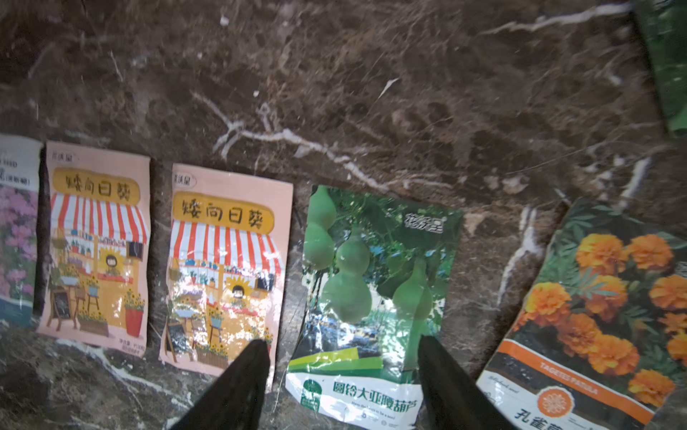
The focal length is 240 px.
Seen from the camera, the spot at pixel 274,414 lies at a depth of 21.7 cm.
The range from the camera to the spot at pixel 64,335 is 23.4 cm.
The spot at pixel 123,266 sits 21.9 cm from the camera.
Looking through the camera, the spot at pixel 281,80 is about 18.4 cm away.
